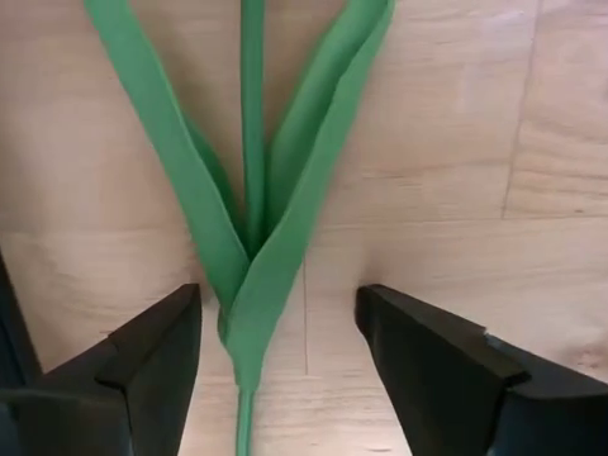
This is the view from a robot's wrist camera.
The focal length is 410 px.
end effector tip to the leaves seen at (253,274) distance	0.021 m
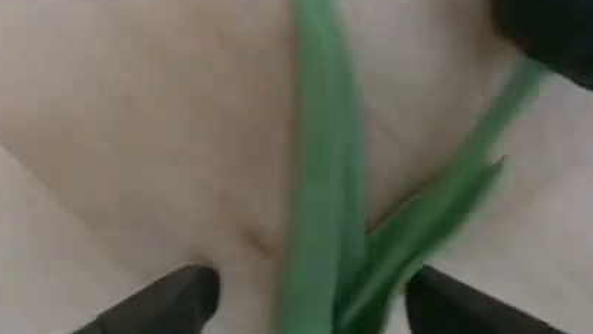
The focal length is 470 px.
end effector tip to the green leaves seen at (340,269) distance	0.017 m
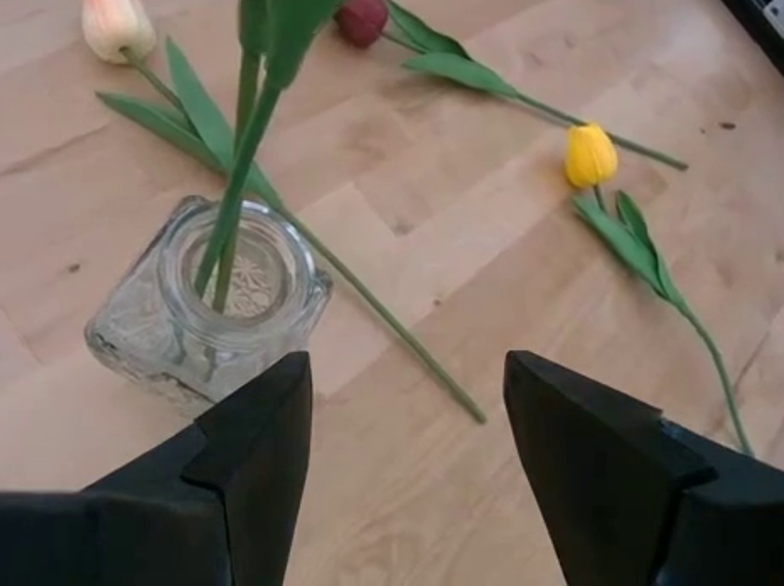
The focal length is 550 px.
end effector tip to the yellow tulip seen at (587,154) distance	0.336 m
